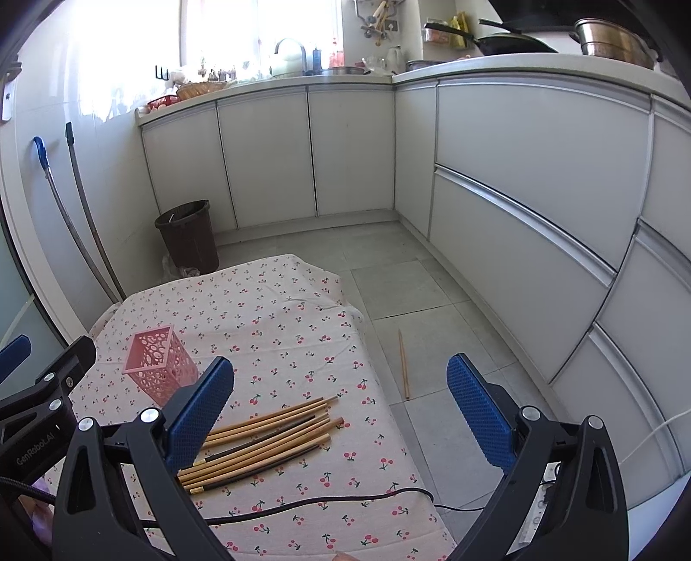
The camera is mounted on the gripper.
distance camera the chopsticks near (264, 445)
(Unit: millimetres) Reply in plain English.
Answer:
The chopsticks near (264, 445) appears at a camera distance of 273mm.
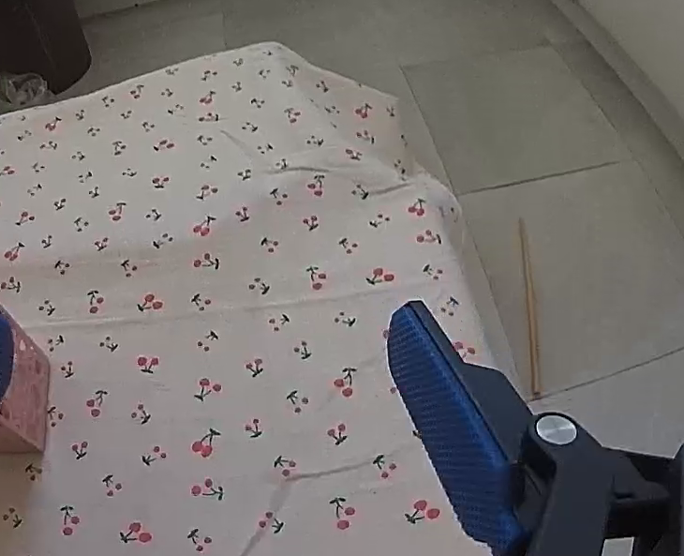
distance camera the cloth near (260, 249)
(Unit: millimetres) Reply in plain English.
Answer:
The cloth near (260, 249) appears at a camera distance of 387mm.
